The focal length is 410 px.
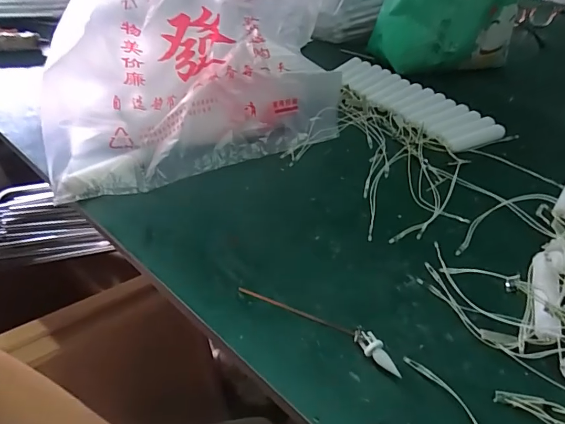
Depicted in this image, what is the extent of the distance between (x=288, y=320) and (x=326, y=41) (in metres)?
0.607

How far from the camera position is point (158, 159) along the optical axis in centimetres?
45.0

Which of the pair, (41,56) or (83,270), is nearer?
(41,56)

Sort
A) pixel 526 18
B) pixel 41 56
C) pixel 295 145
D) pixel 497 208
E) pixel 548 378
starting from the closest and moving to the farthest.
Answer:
1. pixel 548 378
2. pixel 497 208
3. pixel 295 145
4. pixel 41 56
5. pixel 526 18

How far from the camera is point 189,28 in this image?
18.97 inches

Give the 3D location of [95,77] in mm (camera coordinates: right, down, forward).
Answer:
(-236, -170, 517)

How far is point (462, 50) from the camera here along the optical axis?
2.041 ft

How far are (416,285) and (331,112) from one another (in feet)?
0.824

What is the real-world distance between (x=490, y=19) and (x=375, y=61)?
17.6cm

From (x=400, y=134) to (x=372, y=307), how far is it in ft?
0.904

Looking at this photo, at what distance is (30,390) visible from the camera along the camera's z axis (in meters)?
0.347

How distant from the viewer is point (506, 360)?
1.003ft

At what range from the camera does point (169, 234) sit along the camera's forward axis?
402 mm

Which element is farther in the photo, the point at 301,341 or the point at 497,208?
the point at 497,208

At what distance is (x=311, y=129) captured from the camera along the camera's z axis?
516mm

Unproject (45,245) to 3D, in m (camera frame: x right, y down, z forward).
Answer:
(-0.578, 0.083, 0.999)

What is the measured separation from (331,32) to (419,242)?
19.96 inches

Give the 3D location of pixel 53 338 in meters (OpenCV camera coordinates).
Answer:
(-0.376, 0.207, 0.673)

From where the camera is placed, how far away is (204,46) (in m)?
0.485

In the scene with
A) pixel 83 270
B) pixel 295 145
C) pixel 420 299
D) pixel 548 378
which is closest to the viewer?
pixel 548 378

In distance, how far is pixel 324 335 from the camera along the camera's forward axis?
31.7cm

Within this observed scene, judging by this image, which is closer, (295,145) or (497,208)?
(497,208)

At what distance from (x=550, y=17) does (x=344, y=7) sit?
45.1 centimetres
